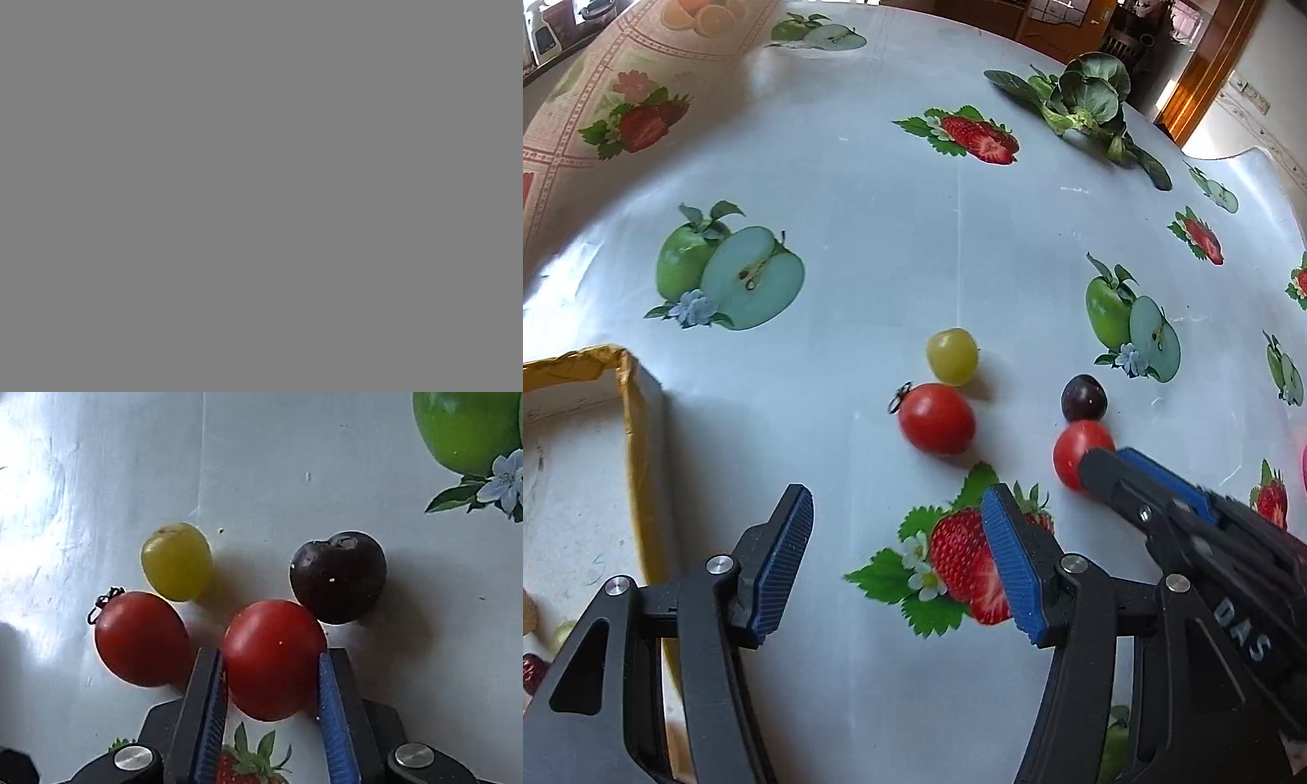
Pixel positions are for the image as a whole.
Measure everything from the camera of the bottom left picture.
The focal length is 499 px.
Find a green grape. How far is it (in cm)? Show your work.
Pixel: (177, 570)
Edges: (170, 524), (184, 601)
Span in pixels = sqrt((184 - 170)^2 + (601 - 524)^2) = 78 px
Actual span ≈ 2.6 cm
Distance from the camera = focal length * actual span / span in pixels = 499 * 2.6 / 78 = 16.6 cm
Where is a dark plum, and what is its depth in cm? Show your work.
Pixel: (338, 577)
Edges: (293, 592), (386, 565)
Span in pixels = sqrt((386 - 293)^2 + (592 - 565)^2) = 97 px
Actual span ≈ 2.7 cm
Distance from the camera = focal length * actual span / span in pixels = 499 * 2.7 / 97 = 13.9 cm
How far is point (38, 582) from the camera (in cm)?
21.3
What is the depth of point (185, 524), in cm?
16.5
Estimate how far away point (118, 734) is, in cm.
16.3
